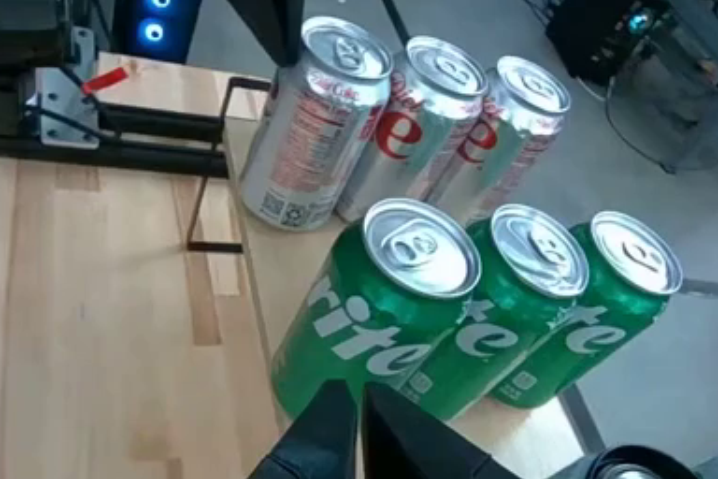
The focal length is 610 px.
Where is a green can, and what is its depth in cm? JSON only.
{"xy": [629, 255], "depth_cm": 30.2}
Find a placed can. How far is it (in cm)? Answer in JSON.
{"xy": [438, 79], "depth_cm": 34.5}
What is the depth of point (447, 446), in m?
0.08
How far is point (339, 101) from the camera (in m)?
0.32
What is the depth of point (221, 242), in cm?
57.7
